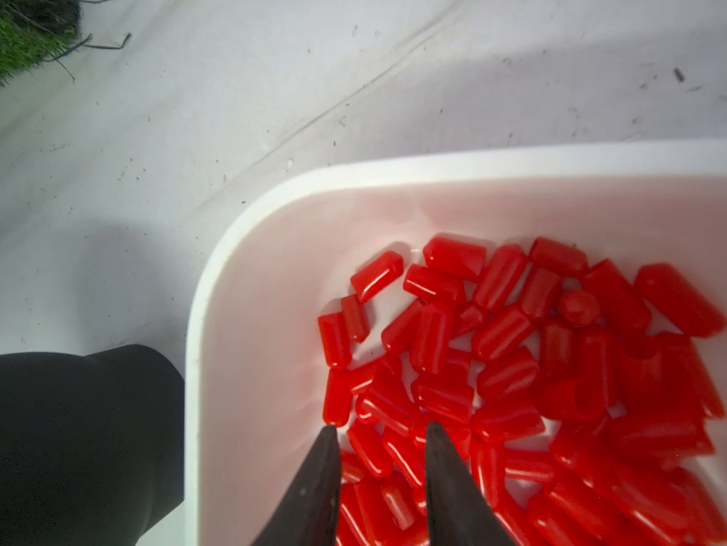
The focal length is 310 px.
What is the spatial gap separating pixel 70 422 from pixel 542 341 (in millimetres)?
188

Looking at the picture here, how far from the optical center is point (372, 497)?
0.433 feet

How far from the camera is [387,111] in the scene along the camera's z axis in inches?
5.28

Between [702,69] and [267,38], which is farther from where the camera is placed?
[267,38]

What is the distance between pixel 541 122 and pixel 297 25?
12.2 centimetres

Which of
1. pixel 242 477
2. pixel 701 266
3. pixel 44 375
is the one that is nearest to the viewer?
pixel 701 266

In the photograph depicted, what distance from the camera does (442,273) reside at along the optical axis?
118 mm

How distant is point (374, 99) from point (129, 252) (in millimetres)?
177

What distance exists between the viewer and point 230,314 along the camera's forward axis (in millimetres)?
96

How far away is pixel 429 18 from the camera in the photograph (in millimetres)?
125

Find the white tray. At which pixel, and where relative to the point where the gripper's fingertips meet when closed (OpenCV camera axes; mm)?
(211,293), offset (-48, -43, -8)

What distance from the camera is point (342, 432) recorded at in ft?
0.457

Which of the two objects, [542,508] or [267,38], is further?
[267,38]

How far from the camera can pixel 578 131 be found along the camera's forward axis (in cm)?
10.8

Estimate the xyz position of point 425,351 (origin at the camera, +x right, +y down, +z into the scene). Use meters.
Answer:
(0.024, 0.027, 0.115)

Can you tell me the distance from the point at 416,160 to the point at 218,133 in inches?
5.77

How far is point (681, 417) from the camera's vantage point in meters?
0.086

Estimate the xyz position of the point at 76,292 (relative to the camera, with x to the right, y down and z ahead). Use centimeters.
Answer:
(-20.0, 1.2, 22.3)

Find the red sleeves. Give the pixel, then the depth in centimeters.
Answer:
(505, 331), 10.9 centimeters
